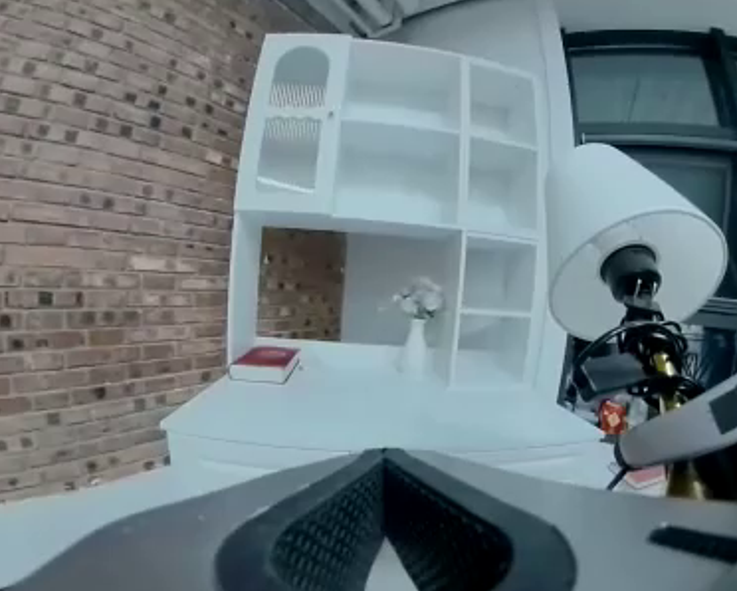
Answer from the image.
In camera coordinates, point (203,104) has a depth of 92cm.
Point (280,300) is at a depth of 132cm.
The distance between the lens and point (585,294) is 23cm.
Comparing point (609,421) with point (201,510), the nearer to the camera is point (201,510).
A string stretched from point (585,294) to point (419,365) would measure 82cm.
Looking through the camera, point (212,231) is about 103cm away.
